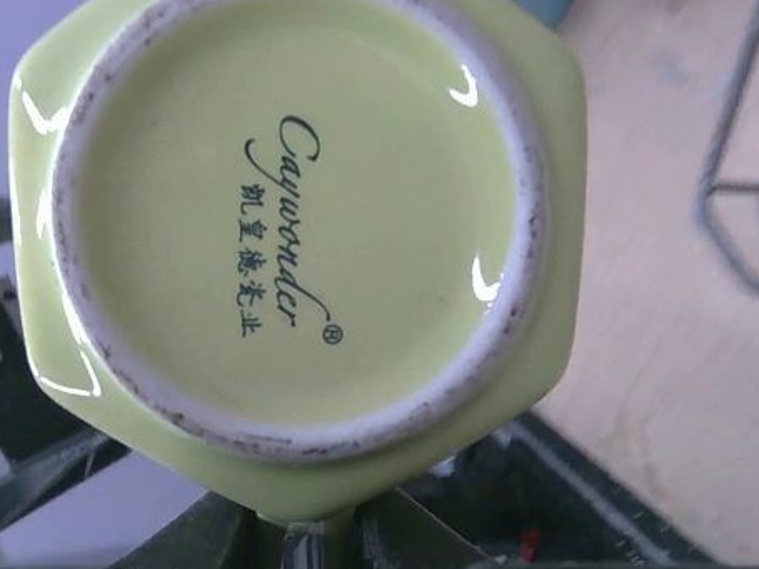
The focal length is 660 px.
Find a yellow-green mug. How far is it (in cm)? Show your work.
Pixel: (297, 182)
Opposite edges: (17, 244), (579, 244)
Size in the image = 579 - 17 = 562 px
Real size ≈ 6.4 cm
Depth = focal length × real size / size in the image = 660 × 6.4 / 562 = 7.5 cm
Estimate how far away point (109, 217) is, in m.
0.07
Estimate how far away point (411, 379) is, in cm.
7.3
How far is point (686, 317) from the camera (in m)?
0.39
